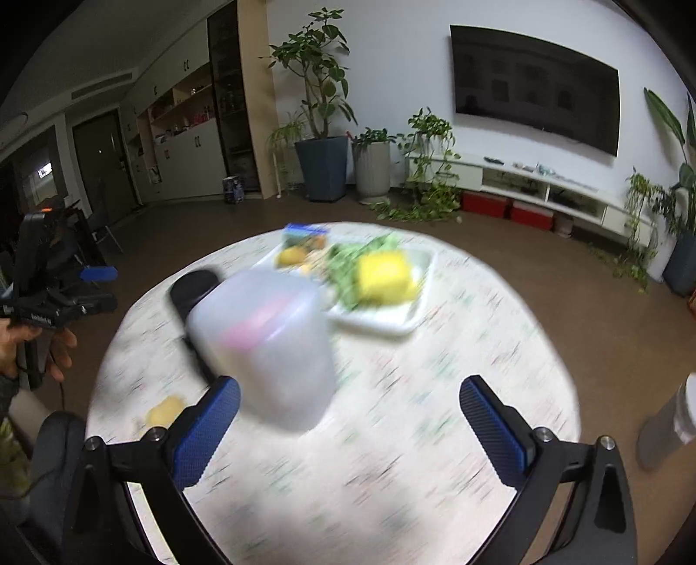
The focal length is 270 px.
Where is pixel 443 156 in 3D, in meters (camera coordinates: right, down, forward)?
(0.629, -0.962, 1.499)

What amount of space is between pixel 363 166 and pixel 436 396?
1.816 m

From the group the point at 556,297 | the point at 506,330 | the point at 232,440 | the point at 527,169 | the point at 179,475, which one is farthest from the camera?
the point at 527,169

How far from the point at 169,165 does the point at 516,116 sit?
3962 millimetres

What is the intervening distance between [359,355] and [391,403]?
0.239ft

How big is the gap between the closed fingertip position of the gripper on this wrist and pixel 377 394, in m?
0.149

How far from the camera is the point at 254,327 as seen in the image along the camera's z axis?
176mm

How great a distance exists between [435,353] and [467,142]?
196.1cm

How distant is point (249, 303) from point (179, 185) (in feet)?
12.470

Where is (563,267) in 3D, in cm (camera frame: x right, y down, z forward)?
(125.5, -19.8, 117.5)

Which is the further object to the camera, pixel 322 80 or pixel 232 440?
pixel 322 80

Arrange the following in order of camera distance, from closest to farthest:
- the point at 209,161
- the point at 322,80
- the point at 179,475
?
the point at 179,475
the point at 322,80
the point at 209,161

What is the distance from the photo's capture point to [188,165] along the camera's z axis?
101.03 inches

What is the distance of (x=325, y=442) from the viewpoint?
0.739 feet

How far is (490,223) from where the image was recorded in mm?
1610

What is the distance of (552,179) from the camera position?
1.248 m

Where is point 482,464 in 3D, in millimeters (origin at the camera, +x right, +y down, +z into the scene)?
(122, 148, 187)

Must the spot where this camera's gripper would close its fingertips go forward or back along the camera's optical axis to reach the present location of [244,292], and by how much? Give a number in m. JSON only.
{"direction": "forward", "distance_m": 0.083}

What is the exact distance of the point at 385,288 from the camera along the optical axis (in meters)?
0.331

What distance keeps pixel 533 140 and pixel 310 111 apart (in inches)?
67.93

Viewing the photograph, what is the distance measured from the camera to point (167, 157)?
264.3 centimetres

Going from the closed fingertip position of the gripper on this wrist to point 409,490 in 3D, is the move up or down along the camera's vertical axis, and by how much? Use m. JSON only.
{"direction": "down", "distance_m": 0.124}

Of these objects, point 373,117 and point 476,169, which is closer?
point 476,169

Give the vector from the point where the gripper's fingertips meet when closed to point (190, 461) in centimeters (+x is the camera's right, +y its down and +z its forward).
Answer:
(-5.1, 1.4, -6.8)

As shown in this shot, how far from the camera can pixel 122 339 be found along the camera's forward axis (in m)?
0.344

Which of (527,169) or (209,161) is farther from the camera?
(209,161)

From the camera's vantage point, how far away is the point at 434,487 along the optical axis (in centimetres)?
18.0
